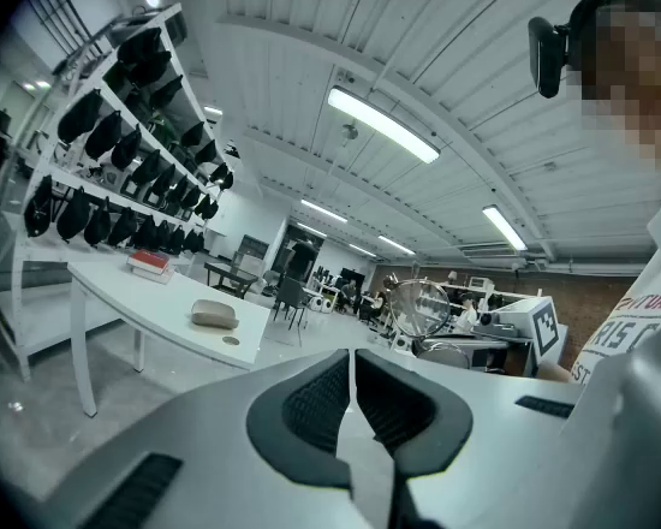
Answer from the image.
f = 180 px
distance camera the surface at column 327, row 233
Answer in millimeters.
5069
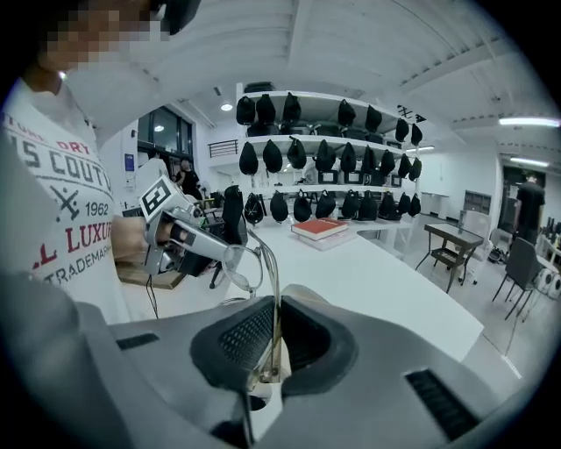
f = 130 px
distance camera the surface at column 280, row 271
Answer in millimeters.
415
